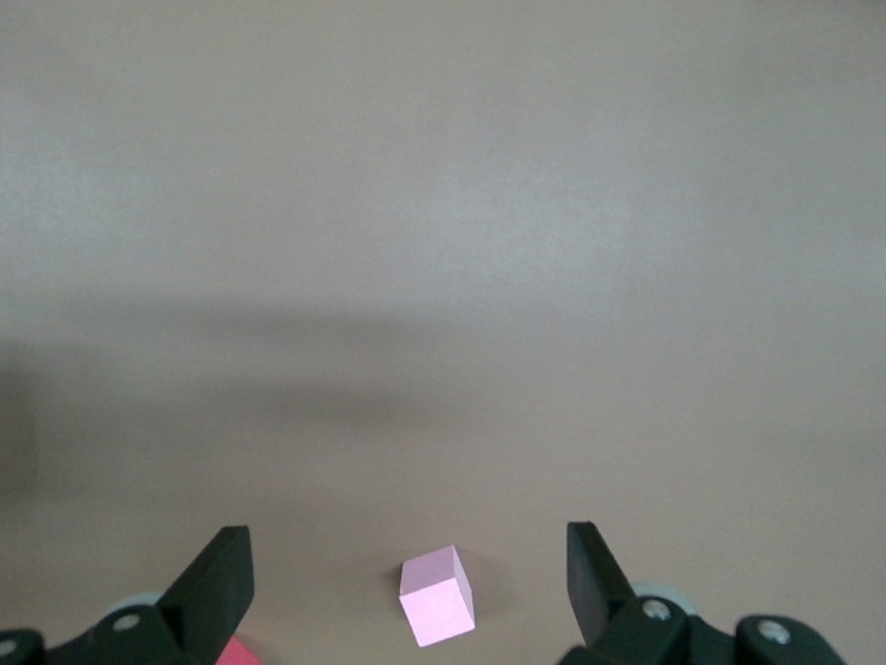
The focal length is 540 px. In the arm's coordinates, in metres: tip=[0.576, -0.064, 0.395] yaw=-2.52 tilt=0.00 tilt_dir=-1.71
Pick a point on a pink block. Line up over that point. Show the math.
Pink block: pixel (435, 589)
Where the gripper would land: (431, 349)
Gap right in the picture ≈ 0.002 m
Gap up in the picture ≈ -0.231 m
Picture right, in the arm's axes = (cos(yaw), sin(yaw)) = (cos(-2.52), sin(-2.52)) = (-0.813, -0.582)
Picture up, in the arm's axes = (-sin(yaw), cos(yaw)) = (0.582, -0.813)
Move = gap right × picture right + gap up × picture up = 0.002 × (-0.813, -0.582) + (-0.231) × (0.582, -0.813) = (-0.136, 0.187) m
Target = tip + move = (0.576, -0.064) + (-0.136, 0.187) = (0.440, 0.123) m
Distance to move = √((-0.136)² + 0.187²) = 0.231 m
Lined up before moving (within 0.02 m)? 0.231 ≥ 0.02, so no
